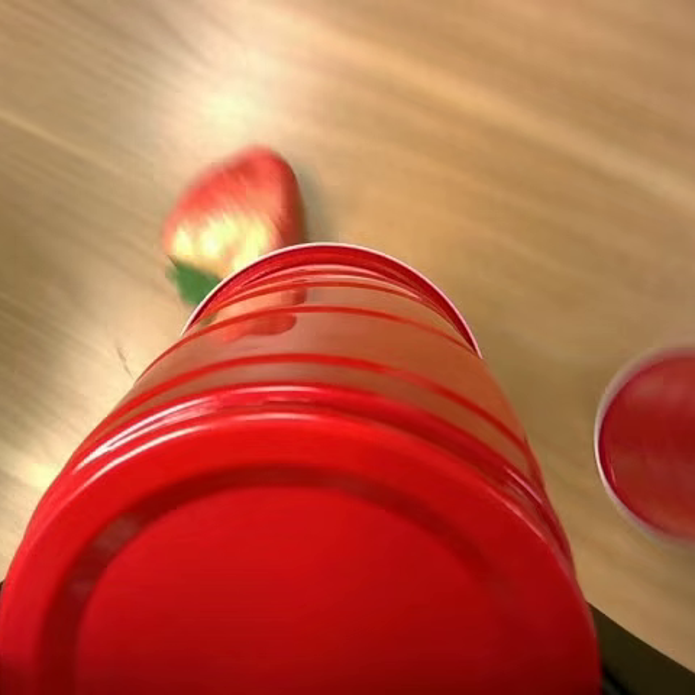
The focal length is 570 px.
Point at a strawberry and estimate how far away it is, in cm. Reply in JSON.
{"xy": [235, 215], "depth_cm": 24.2}
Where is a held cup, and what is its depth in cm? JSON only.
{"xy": [306, 536], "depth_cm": 5.2}
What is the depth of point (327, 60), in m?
0.293
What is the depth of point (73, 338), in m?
0.295
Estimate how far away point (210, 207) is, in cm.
24.4
